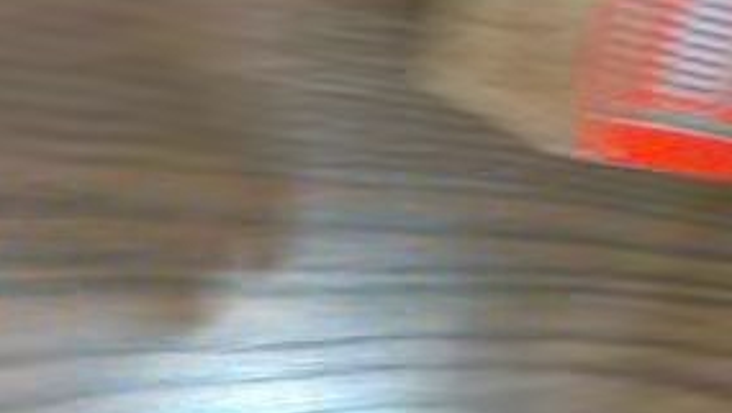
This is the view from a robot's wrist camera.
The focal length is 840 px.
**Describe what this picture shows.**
A blurry close-up shows a brownish-grey streaked surface with a bright glare at the bottom and part of a tan object with red and white markings at the top right.

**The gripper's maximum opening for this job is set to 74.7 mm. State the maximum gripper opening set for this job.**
74.7 mm

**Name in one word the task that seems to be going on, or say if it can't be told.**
Unclear

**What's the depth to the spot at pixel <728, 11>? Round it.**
8 cm

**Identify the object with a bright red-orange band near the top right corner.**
It looks like a tan item, possibly a package, with a red and white label, but it is too blurry to be sure.

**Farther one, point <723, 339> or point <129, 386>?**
point <723, 339>

